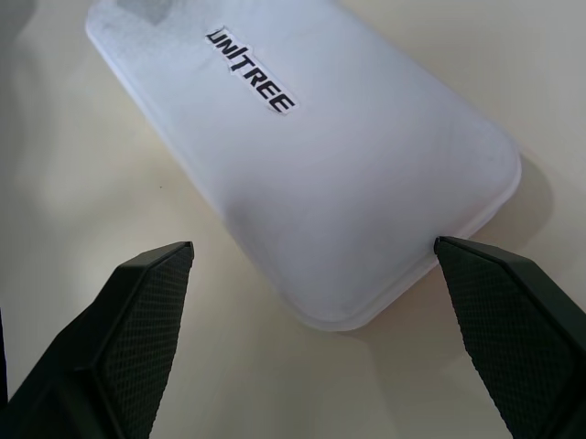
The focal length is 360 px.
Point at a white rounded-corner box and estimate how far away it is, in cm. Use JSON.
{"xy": [334, 155], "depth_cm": 11.3}
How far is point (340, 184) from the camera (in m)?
0.109
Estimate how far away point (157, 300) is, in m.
0.075
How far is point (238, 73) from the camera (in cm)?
13.5
